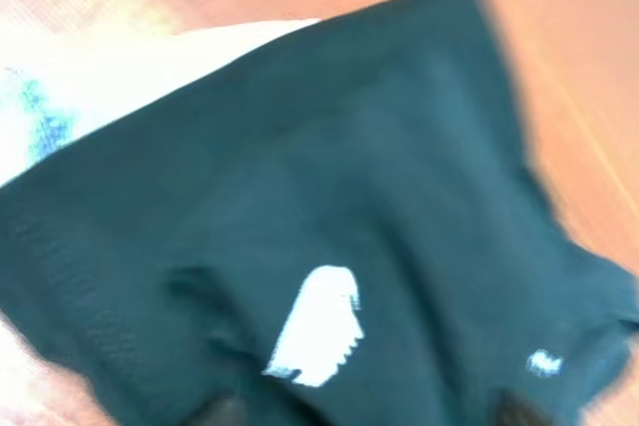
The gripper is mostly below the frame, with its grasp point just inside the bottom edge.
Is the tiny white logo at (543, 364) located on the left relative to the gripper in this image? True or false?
False.

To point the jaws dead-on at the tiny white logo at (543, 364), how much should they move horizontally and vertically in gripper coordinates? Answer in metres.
Right: 0.081 metres, then down: 0.069 metres.

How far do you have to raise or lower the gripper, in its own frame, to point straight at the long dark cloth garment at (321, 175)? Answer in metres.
Up: 0.020 metres.

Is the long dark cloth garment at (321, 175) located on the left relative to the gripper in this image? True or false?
True.

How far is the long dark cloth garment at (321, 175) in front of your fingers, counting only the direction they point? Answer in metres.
0.097 metres.

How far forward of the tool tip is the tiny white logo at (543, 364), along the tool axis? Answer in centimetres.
9.5 centimetres.

